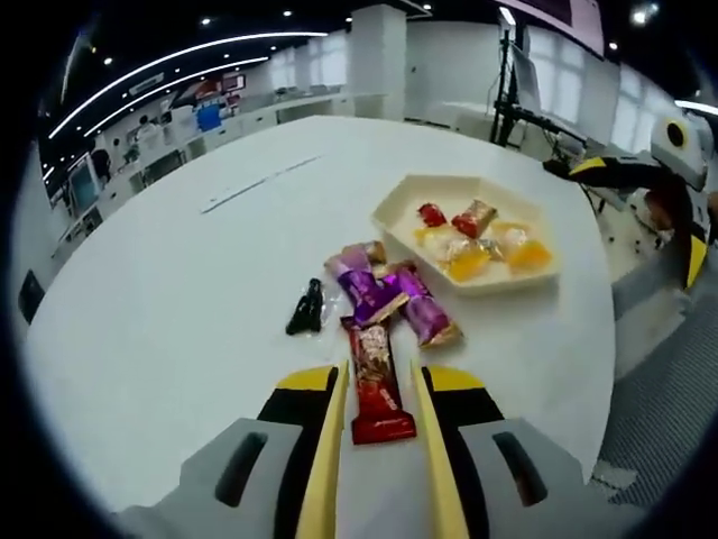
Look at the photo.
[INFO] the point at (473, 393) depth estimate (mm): 75
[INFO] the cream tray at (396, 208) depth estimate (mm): 273
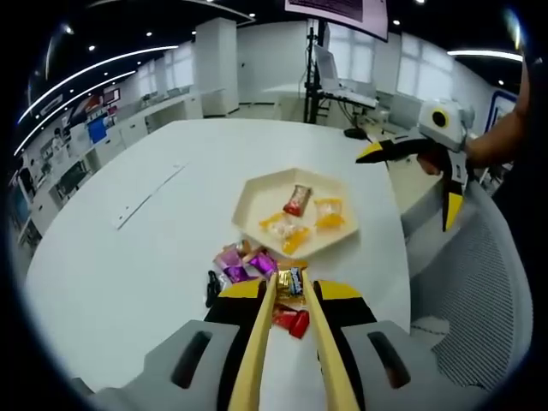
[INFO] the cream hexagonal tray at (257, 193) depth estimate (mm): 360
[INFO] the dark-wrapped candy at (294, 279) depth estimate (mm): 129
